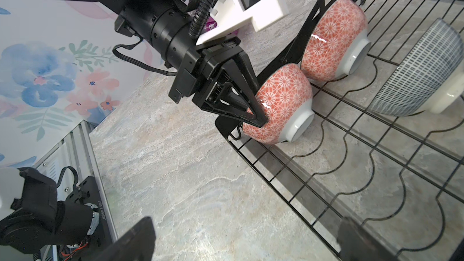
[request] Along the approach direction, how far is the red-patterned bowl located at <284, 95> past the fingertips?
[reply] 6.2 in
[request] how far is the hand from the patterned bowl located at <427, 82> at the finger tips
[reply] 9.1 in
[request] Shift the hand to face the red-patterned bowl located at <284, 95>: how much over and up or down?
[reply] 1.6 in to the right; 0.2 in up
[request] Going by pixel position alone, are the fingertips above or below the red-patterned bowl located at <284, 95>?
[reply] below
